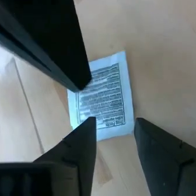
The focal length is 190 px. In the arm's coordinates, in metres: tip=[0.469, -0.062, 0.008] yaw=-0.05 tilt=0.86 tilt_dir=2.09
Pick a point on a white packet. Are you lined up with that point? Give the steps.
White packet: at (101, 97)
Spot straight below the gripper: (117, 125)
Offset right in the image ≈ -0.004 m
Offset up in the image ≈ 0.015 m
Image right, in the arm's axes = (cos(yaw), sin(yaw)) = (cos(-0.05), sin(-0.05)) = (0.999, -0.050)
Image up, in the arm's axes = (-sin(yaw), cos(yaw)) = (0.050, 0.999)
Move = offset right × image right + offset up × image up = -0.004 × (0.999, -0.050) + 0.015 × (0.050, 0.999) = (-0.003, 0.015) m
Goal = tip + move = (0.469, -0.062) + (-0.003, 0.015) = (0.466, -0.047) m
Length of the move = √((-0.003)² + 0.015²) = 0.015 m
Lined up (within 0.02 m)? 0.015 < 0.02, so yes
